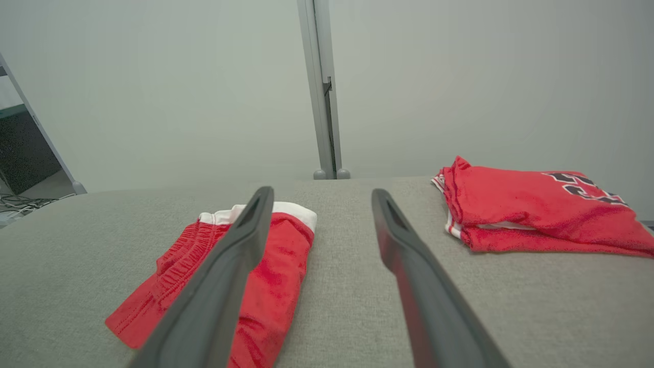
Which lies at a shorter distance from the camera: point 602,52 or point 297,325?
Point 297,325.

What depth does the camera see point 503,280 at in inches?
8.9 in.

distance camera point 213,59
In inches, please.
25.5 in.

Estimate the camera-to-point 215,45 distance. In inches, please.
24.8 in.

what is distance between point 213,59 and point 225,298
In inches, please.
28.7 in.

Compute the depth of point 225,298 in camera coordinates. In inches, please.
2.5 in.

